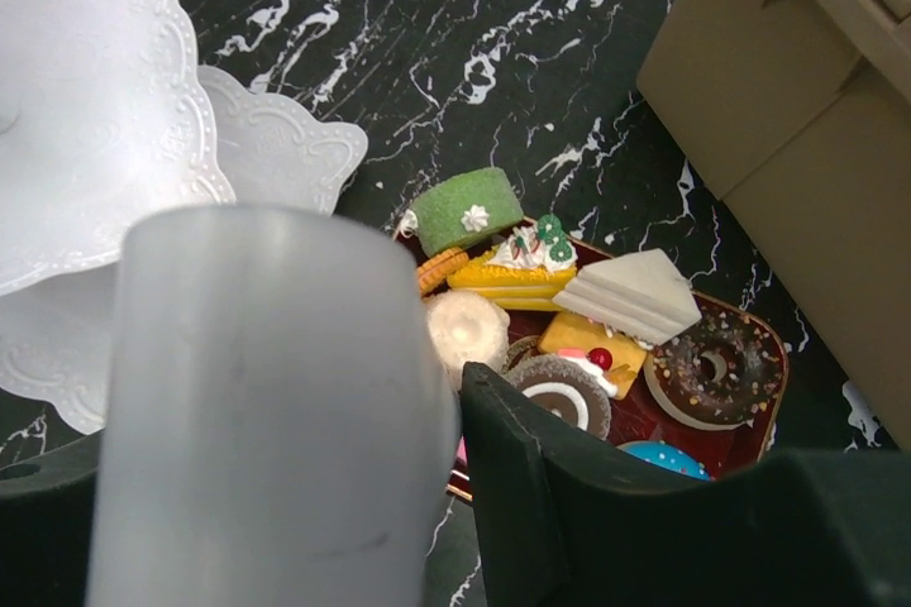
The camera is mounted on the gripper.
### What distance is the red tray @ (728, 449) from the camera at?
around 12 inches

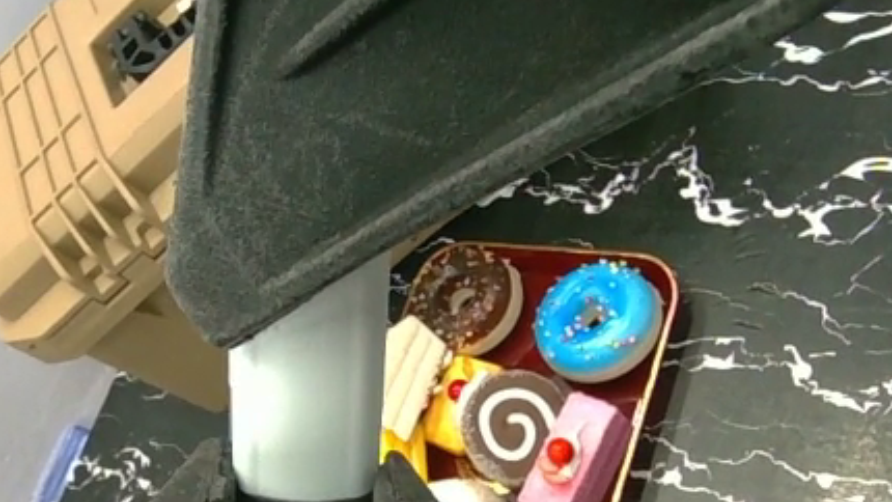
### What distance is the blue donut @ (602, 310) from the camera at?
around 19 inches

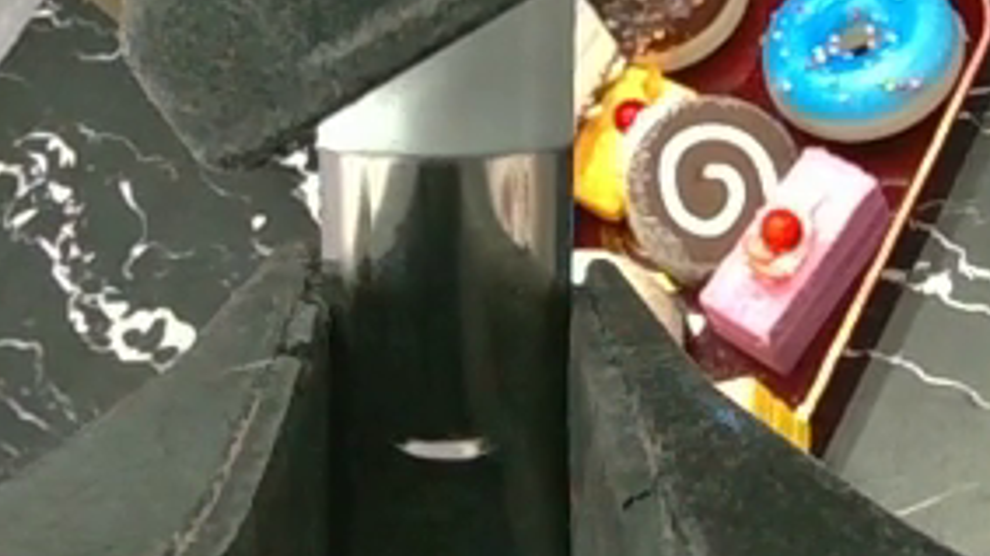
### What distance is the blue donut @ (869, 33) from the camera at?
around 21 inches

